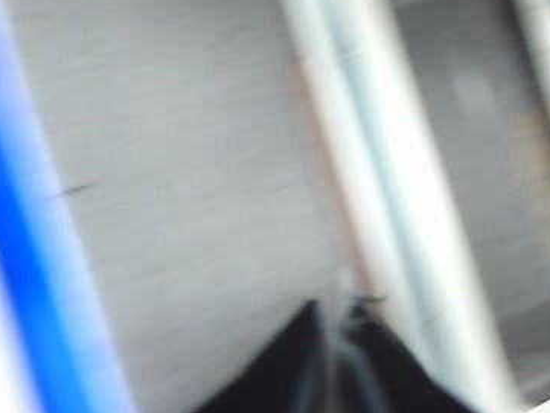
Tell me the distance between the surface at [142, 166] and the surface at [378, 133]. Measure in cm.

9.9

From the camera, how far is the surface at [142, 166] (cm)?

29.0

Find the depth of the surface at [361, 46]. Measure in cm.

29.0

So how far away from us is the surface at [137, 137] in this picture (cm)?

29.0

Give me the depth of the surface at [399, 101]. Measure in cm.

29.5

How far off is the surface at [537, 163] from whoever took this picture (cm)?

36.9

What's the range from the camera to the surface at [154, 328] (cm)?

28.5

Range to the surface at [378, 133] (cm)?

28.8

